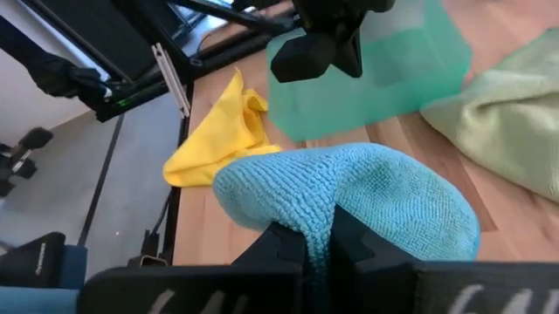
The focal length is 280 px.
| farther of the spot at pixel (26,249) and the spot at pixel (179,226) | the spot at pixel (26,249) |
| distance from camera to the spot at pixel (263,85) | 0.535 m |
| the spot at pixel (68,95) camera distance | 0.624 m |
| the spot at pixel (438,163) or the spot at pixel (9,212) nearer camera | the spot at pixel (438,163) |
| real distance the spot at pixel (26,249) to the spot at pixel (263,85) | 1.217 m |
| the spot at pixel (101,186) z-depth | 2.028 m |
| distance between the spot at pixel (438,163) and the spot at pixel (101,186) | 2.271 m |
| line length the spot at pixel (179,226) to the spot at pixel (9,212) | 2.894 m |
